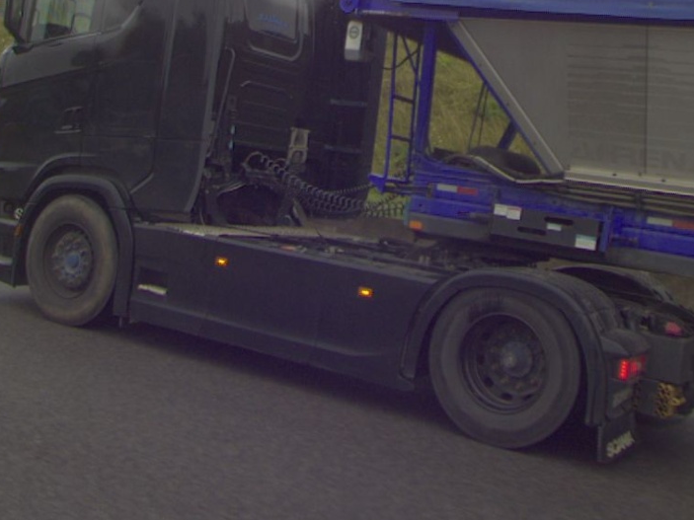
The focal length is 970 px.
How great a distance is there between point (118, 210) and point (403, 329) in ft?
8.41

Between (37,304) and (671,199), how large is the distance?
5.53m

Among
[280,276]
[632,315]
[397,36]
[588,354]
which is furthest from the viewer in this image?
[397,36]

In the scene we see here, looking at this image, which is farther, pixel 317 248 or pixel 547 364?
pixel 317 248

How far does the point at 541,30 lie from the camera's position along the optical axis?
5.98m

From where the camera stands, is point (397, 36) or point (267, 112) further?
point (397, 36)

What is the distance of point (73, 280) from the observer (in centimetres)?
784

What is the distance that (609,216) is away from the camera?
626cm

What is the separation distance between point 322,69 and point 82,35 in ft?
6.39

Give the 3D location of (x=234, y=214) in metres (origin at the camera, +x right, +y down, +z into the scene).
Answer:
(-0.81, -0.31, 6.97)

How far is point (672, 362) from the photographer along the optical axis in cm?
557

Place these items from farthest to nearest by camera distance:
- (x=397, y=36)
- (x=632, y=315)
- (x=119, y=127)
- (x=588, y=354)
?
(x=397, y=36), (x=119, y=127), (x=588, y=354), (x=632, y=315)

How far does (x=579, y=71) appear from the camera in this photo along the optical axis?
6.00 m

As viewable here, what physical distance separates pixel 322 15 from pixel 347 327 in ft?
7.03

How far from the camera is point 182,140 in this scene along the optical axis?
7.23 meters

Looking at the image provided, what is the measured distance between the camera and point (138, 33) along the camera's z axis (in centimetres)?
841

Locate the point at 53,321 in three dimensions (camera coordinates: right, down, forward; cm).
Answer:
(-241, 48, 807)

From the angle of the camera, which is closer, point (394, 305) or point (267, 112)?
point (394, 305)

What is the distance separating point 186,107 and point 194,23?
2.10 ft

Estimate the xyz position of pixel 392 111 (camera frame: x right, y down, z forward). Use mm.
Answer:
(417, -1307, 8838)

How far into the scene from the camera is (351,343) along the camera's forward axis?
6.48 meters

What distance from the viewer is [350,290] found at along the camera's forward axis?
21.3ft

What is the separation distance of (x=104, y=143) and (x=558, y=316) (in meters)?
3.87
